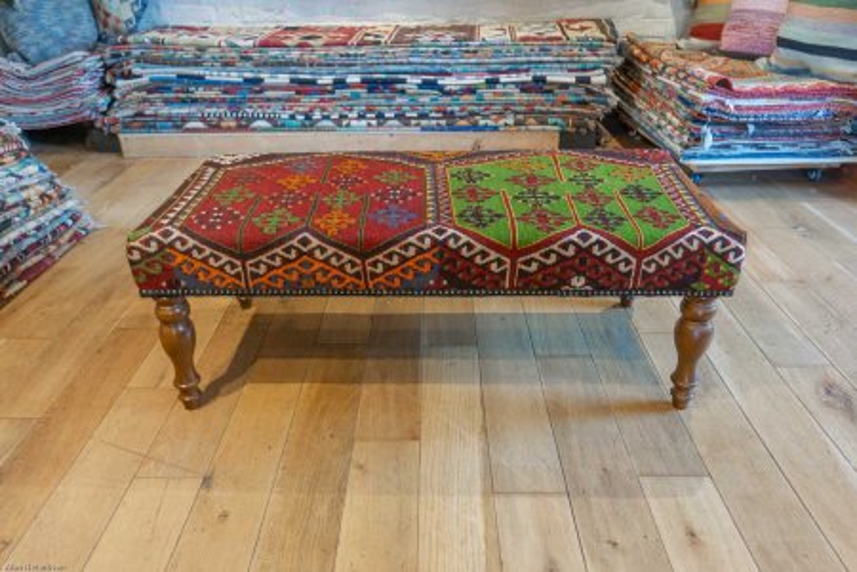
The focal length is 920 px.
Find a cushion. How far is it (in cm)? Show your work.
Position in the image: (437, 225)
Opposite edges: (128, 237), (739, 231)
Size in pixels = √((739 - 128)² + (237 - 231)²) = 611 px
Real size ≈ 114.6 cm
Distance = focal length · real size / size in pixels = 920 · 114.6 / 611 = 172.6 cm
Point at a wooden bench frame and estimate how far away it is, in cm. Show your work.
Position in the image: (680, 378)
Opposite edges: (162, 344), (707, 344)
Size in pixels = 707 - 162 = 545 px
Real size ≈ 105.2 cm
Distance = focal length · real size / size in pixels = 920 · 105.2 / 545 = 177.6 cm
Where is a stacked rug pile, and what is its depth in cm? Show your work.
Position in the image: (362, 77)
Opposite edges: (115, 81), (614, 65)
Size in pixels = √((614 - 115)² + (81 - 65)²) = 499 px
Real size ≈ 170.2 cm
Distance = focal length · real size / size in pixels = 920 · 170.2 / 499 = 313.8 cm
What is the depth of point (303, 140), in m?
3.245
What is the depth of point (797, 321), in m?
2.156
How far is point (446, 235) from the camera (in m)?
1.704
